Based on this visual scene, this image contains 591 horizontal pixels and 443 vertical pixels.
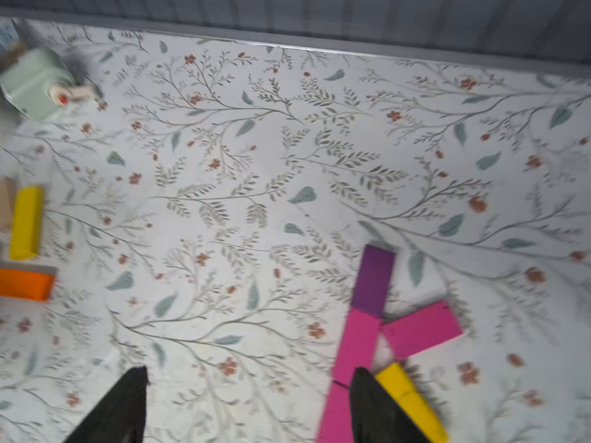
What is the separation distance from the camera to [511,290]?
1.033ft

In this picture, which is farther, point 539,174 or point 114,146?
point 114,146

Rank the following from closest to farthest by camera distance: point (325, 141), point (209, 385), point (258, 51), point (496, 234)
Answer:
point (209, 385), point (496, 234), point (325, 141), point (258, 51)

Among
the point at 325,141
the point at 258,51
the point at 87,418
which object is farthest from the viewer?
the point at 258,51

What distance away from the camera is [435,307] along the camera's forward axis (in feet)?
0.98

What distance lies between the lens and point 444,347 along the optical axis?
302 millimetres

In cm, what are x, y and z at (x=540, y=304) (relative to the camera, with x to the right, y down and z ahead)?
(21.1, 6.7, 31.0)

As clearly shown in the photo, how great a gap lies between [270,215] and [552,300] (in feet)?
0.87

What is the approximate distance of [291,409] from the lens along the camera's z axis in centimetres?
28.9

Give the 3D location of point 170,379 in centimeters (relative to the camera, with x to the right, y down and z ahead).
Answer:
(-12.5, 14.6, 30.0)

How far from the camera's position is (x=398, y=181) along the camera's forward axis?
35.8cm

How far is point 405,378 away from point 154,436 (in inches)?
9.16

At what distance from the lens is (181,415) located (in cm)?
28.9

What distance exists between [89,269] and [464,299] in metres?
0.40

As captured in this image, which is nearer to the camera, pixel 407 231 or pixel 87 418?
pixel 87 418

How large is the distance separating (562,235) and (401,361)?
7.39 inches

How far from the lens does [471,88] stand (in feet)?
1.29

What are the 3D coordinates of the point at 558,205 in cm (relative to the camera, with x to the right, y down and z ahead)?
(24.9, -1.5, 33.9)

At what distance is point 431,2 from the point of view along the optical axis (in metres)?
0.37

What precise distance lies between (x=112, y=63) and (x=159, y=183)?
242 millimetres

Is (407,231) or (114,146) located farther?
(114,146)

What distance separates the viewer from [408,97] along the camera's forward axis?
15.53 inches

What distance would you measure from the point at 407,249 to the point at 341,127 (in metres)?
0.15
